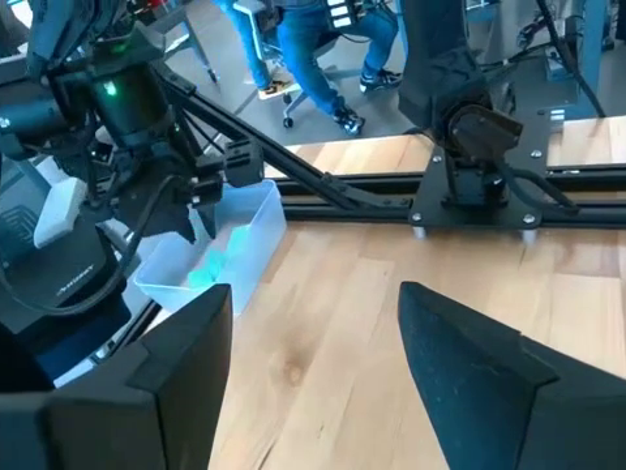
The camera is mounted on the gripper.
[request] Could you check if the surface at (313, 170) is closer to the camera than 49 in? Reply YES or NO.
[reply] YES
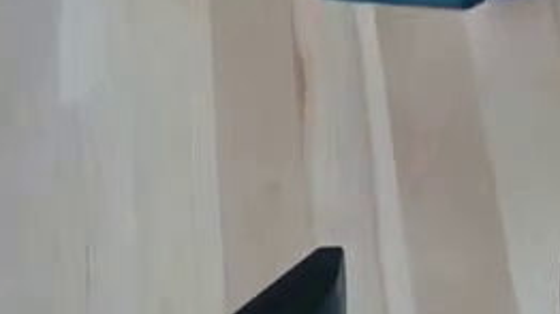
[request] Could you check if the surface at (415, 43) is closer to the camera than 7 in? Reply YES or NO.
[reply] NO
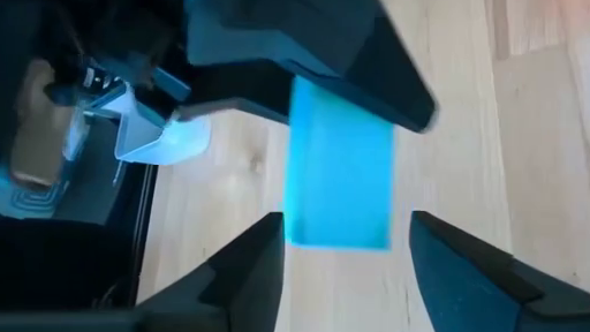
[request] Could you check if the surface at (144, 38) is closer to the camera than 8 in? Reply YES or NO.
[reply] YES
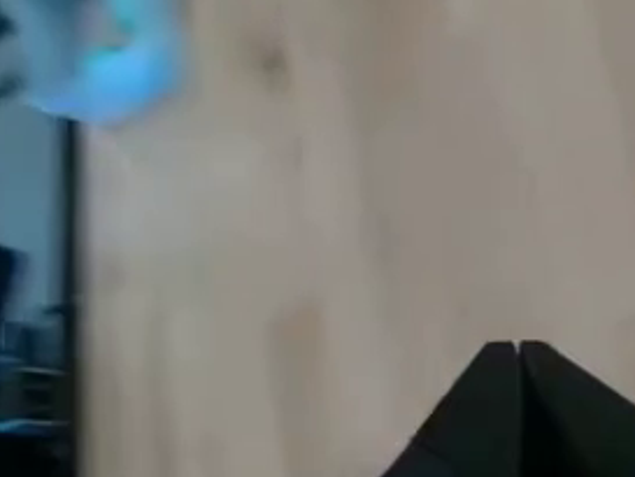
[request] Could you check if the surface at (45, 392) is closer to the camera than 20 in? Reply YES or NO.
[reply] NO
